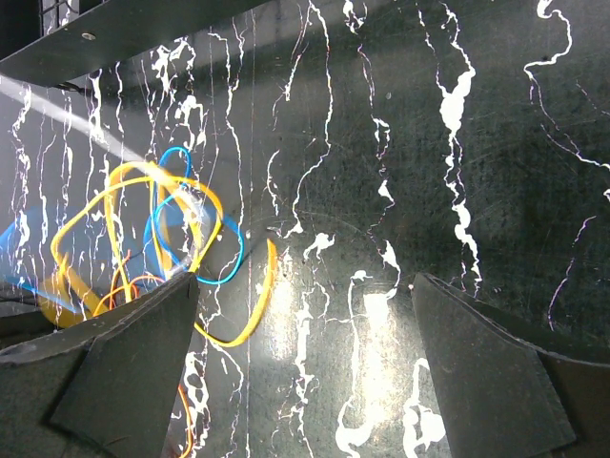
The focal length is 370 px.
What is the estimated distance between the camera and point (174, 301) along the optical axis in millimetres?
123

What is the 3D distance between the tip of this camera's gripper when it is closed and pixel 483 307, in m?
0.068

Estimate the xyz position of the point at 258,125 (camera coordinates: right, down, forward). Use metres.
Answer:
(-0.032, -0.069, 0.239)

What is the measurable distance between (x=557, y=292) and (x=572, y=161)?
0.054 m

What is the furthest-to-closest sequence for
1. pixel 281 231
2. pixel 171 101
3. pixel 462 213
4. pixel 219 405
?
pixel 171 101 > pixel 219 405 > pixel 281 231 > pixel 462 213

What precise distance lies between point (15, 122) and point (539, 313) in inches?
22.08

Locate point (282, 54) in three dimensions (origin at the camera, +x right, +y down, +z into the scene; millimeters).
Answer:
(-16, -110, 229)

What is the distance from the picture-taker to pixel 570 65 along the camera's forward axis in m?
0.151

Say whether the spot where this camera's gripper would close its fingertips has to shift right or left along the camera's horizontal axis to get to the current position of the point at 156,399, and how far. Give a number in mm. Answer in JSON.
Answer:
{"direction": "left", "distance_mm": 43}

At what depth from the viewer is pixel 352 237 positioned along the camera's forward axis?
0.205 m

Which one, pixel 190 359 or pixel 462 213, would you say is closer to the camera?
pixel 462 213

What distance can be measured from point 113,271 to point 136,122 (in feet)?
0.433

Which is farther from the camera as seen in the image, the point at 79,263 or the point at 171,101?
the point at 79,263

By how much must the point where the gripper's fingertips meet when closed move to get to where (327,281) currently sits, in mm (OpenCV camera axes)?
(12, 8, 64)

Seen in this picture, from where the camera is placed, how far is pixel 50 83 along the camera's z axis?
0.334m

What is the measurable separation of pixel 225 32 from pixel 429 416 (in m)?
0.267

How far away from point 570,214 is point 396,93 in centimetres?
9.7

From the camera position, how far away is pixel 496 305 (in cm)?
16.6

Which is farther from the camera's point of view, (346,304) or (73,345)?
(346,304)

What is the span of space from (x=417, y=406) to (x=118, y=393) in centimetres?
14.8

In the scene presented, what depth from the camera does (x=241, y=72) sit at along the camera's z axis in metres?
0.247

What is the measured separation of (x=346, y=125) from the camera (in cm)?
20.6

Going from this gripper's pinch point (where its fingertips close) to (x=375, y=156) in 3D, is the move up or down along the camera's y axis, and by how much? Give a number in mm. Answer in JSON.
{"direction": "up", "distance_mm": 59}

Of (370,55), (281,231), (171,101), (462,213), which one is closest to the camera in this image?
(462,213)

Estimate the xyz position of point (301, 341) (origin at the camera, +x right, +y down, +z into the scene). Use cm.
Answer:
(-0.4, 6.4, 22.3)

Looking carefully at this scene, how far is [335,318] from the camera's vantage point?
0.211m

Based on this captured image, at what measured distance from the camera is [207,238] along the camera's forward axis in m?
0.266
